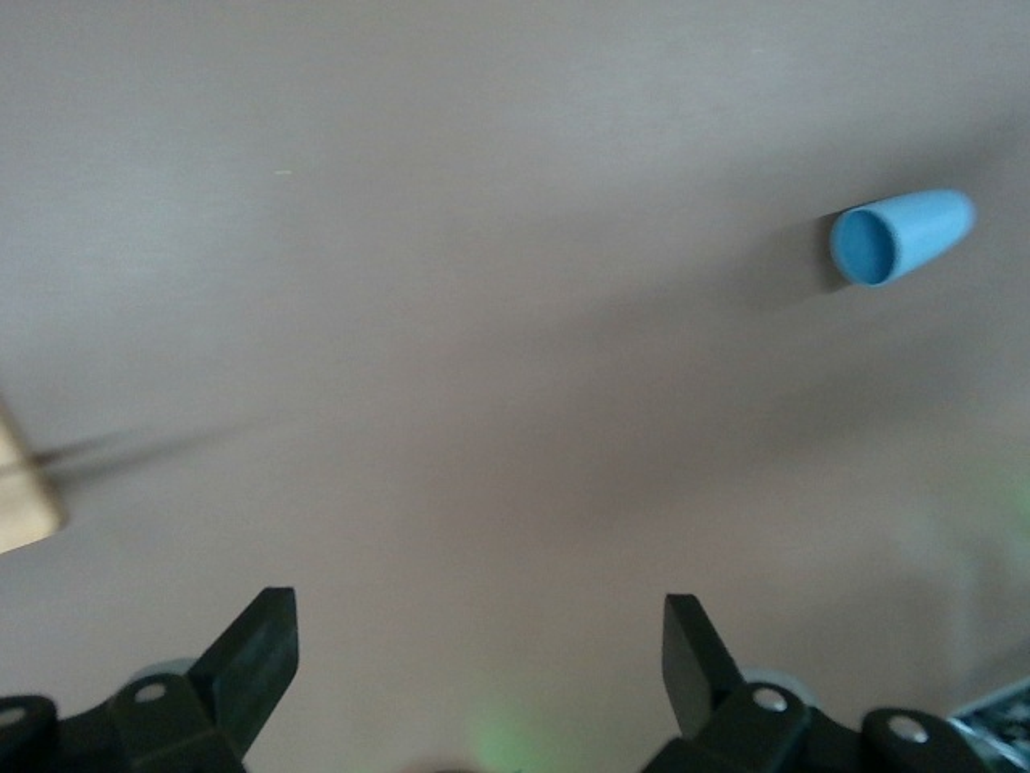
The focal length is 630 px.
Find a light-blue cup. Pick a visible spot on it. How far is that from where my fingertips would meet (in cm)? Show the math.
Where the fingertips would meet: pixel (480, 629), depth: about 16.4 cm
Light-blue cup: pixel (881, 240), depth: about 62.4 cm
Forward = object depth - fingertip depth = 62.4 - 16.4 = 46.0 cm
Right of the fingertips: about 37.4 cm
Down from the fingertips: about -21.6 cm
Distance = sqrt(forward^2 + right^2 + down^2) = sqrt(46.0^2 + 37.4^2 + (-21.6)^2) = 63.1 cm
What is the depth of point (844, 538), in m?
0.741
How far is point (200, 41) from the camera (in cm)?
45.9
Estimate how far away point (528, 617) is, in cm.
66.0
